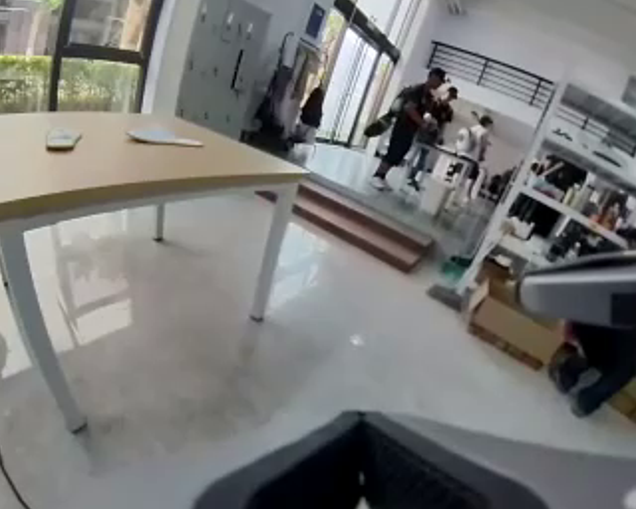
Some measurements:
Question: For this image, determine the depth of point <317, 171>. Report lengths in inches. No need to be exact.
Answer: 141 in or so.

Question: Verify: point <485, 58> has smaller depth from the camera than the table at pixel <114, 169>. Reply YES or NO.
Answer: NO

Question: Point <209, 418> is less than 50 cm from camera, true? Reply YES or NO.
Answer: NO

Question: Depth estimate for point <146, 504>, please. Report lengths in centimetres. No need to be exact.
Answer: That's 60 cm.

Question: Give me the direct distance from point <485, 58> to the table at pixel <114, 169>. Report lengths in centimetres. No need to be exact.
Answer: They're about 901 cm apart.

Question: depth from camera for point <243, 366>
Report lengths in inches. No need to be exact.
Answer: Point <243, 366> sits about 45 in away.

